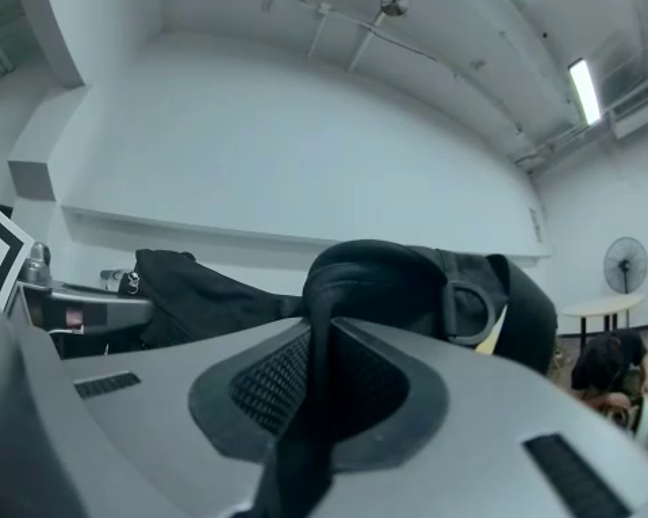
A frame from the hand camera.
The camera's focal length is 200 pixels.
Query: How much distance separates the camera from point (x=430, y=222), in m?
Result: 1.286
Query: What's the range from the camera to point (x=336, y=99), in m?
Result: 1.172
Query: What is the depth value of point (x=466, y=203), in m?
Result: 1.485
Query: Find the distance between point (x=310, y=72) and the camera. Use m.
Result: 1.134
